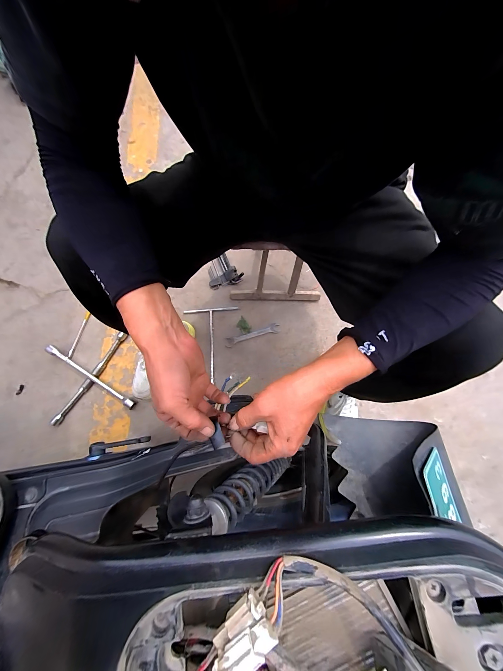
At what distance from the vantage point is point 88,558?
20.6 cm

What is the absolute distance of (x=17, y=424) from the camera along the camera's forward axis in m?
0.713

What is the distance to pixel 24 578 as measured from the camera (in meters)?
0.210

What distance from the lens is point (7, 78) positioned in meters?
1.027

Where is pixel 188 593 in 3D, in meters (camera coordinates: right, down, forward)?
(-0.045, 0.185, 0.167)

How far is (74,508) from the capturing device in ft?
1.168

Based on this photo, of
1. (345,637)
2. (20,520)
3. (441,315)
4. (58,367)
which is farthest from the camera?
(58,367)

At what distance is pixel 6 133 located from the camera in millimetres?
1002

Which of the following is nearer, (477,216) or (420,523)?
(420,523)

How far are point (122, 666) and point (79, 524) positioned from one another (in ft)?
0.824

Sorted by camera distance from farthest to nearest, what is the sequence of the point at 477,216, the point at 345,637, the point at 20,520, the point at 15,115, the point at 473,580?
the point at 15,115
the point at 20,520
the point at 477,216
the point at 345,637
the point at 473,580

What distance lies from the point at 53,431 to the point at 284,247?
2.831 feet

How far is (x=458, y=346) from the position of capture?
0.308m

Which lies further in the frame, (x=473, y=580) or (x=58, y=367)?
(x=58, y=367)

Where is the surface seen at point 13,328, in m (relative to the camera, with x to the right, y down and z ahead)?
(-0.839, -0.025, 0.823)

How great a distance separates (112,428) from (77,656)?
0.648 m

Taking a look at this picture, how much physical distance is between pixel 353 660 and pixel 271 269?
2.786 ft

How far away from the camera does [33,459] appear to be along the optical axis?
666mm

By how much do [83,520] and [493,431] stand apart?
3.540 ft

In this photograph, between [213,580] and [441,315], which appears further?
[441,315]

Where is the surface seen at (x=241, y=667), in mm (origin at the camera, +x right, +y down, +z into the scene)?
(-6, 190, 133)

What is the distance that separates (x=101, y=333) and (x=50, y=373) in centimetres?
20.2

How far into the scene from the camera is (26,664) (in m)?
0.188
